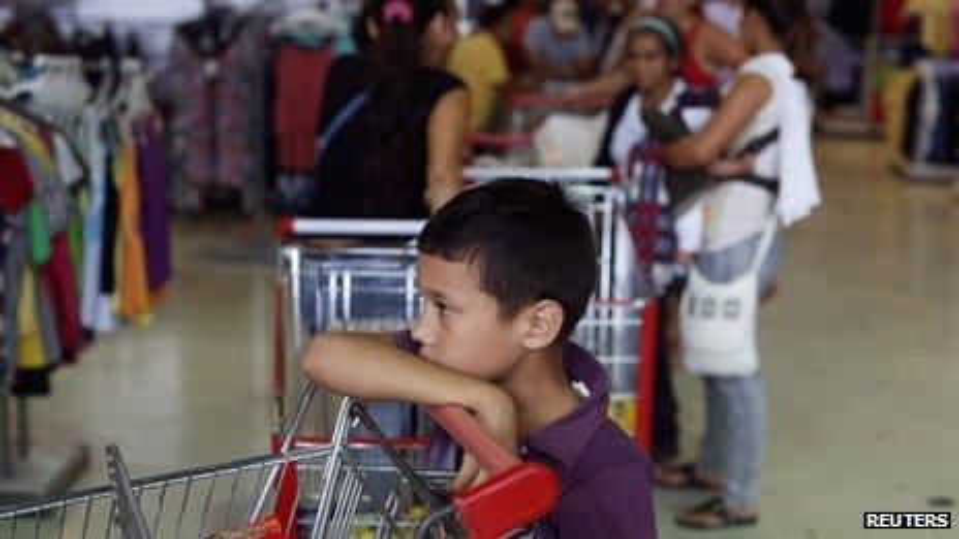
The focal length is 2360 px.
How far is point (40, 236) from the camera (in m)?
6.085
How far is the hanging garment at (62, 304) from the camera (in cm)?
643.5
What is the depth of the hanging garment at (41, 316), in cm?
623.2
